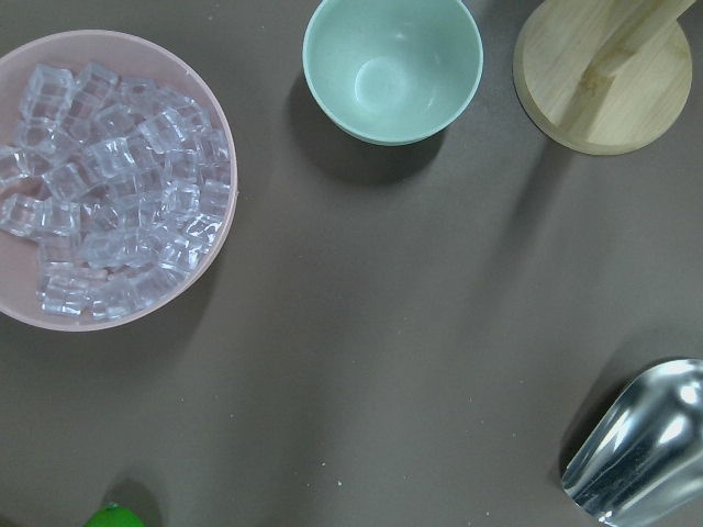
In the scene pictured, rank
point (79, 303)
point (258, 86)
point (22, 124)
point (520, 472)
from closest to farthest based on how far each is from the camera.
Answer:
1. point (79, 303)
2. point (22, 124)
3. point (520, 472)
4. point (258, 86)

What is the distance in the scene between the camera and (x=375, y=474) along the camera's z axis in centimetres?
40.1

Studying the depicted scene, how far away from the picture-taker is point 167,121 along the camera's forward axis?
35.6 cm

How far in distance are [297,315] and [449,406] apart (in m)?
0.14

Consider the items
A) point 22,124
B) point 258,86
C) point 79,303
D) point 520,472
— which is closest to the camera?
point 79,303

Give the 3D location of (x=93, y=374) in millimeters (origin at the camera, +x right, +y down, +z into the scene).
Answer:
(-208, 91, 408)

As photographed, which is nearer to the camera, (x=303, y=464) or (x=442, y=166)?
(x=303, y=464)

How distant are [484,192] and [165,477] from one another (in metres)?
0.34

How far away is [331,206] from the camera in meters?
0.42

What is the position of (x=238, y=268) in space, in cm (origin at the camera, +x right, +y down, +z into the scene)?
(-9.4, 0.5, 41.8)

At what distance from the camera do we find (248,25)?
0.44 meters

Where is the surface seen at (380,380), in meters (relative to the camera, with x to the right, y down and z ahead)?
(0.022, 0.095, 0.408)

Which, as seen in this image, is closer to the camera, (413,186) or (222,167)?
(222,167)

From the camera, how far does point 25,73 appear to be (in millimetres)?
349

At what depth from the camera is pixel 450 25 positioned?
1.296 feet

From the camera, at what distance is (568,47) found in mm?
429

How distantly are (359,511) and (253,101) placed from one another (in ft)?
1.14

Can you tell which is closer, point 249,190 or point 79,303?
point 79,303

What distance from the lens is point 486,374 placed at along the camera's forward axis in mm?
409

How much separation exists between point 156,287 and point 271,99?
0.20m

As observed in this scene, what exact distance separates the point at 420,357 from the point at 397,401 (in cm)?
4.0

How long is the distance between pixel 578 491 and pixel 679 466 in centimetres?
7.7

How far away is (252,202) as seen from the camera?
424mm
